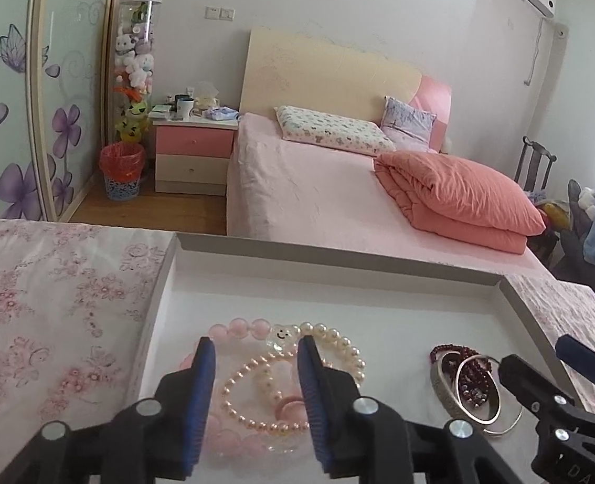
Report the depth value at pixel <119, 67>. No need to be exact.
Maybe 1.43 metres.
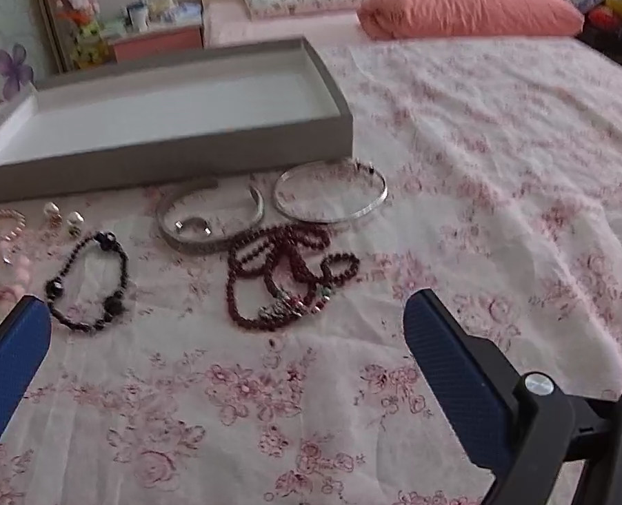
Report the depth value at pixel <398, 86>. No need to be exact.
Maybe 0.38 metres.
